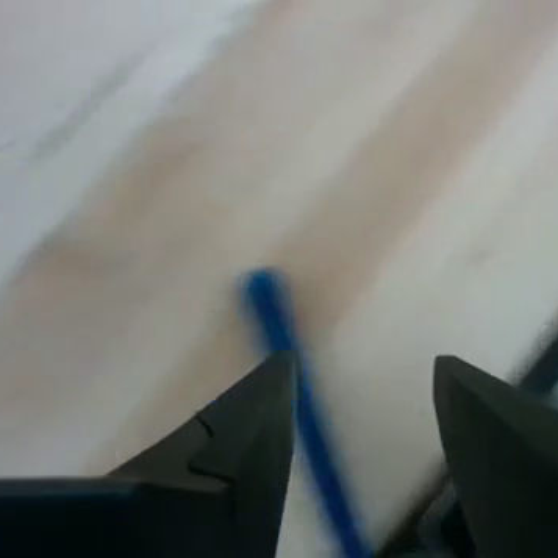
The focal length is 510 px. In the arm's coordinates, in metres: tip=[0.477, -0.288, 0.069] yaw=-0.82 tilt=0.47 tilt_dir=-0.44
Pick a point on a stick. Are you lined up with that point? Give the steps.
Stick: pixel (274, 313)
Where the gripper would land: (299, 333)
Offset right in the image ≈ -0.009 m
Offset up in the image ≈ 0.008 m
Image right, in the arm's axes = (cos(yaw), sin(yaw)) = (cos(-0.82), sin(-0.82)) = (0.682, -0.731)
Image up, in the arm's axes = (-sin(yaw), cos(yaw)) = (0.731, 0.682)
Move = offset right × image right + offset up × image up = -0.009 × (0.682, -0.731) + 0.008 × (0.731, 0.682) = (0.000, 0.012) m
New position = tip + move = (0.477, -0.288) + (0.000, 0.012) = (0.477, -0.276) m
Distance to move = √(0.000² + 0.012²) = 0.012 m
Lined up (within 0.02 m)? 0.012 < 0.02, so yes
